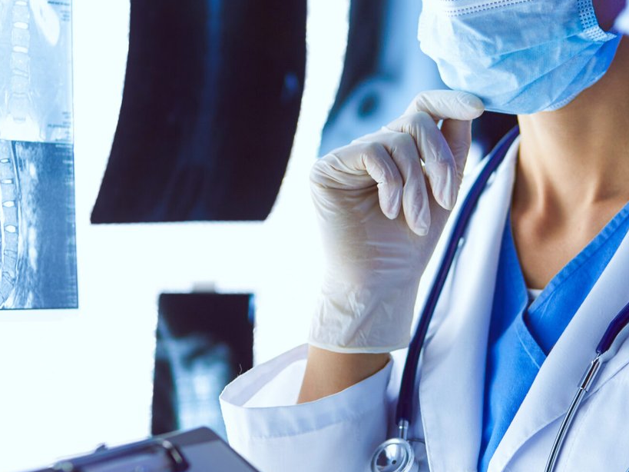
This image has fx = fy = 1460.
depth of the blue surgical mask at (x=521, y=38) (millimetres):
1092
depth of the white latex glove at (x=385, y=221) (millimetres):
1189
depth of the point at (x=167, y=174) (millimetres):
1226
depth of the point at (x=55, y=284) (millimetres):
1129
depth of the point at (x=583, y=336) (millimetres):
1087
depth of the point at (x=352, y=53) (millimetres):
1374
